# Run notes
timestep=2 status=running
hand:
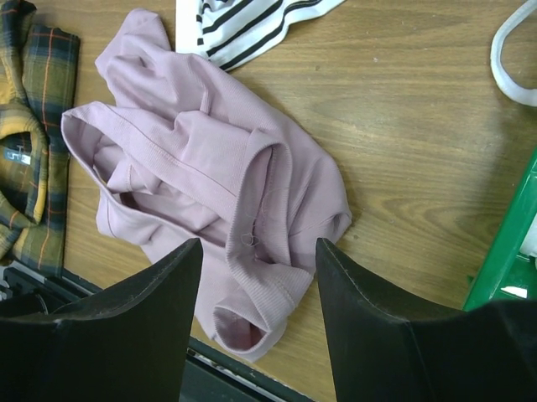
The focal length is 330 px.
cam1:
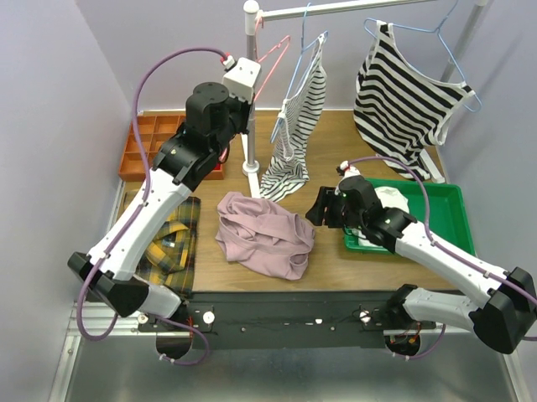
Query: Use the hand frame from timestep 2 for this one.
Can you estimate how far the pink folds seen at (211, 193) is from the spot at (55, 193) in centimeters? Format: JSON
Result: {"estimate_cm": 25.9}
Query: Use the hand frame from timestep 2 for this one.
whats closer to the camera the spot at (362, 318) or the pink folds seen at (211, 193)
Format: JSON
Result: {"estimate": "spot at (362, 318)"}
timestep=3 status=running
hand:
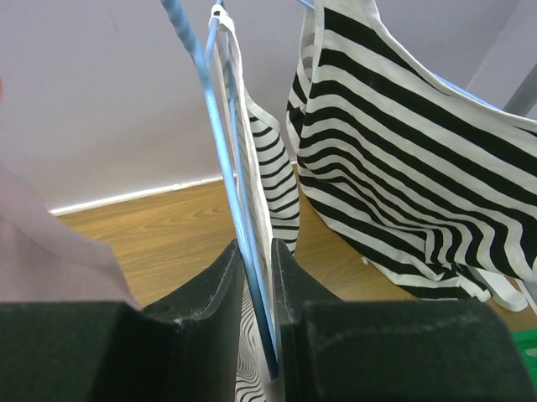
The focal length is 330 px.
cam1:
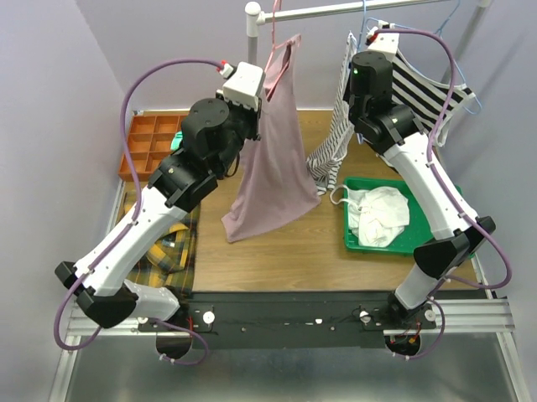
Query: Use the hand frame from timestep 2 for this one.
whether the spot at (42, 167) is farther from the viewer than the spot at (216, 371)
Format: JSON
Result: {"estimate": true}
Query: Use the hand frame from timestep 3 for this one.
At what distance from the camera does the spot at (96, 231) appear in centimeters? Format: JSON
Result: {"estimate_cm": 60.7}
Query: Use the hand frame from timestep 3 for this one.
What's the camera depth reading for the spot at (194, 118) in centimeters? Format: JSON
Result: {"estimate_cm": 51.8}
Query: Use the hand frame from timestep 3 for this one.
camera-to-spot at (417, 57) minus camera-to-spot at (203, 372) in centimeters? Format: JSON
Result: {"estimate_cm": 45.5}
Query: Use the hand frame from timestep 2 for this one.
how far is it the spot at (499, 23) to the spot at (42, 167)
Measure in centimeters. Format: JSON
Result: {"estimate_cm": 48.7}
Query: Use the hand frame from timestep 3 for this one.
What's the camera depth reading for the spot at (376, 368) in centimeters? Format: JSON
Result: {"estimate_cm": 3.0}
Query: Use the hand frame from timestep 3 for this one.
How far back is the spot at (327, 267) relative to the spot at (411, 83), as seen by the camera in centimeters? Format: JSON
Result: {"estimate_cm": 26.9}
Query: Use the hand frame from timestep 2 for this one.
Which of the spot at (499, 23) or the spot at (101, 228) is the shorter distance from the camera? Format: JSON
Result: {"estimate": "spot at (499, 23)"}
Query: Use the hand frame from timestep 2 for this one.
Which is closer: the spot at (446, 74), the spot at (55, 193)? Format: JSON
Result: {"estimate": "spot at (446, 74)"}
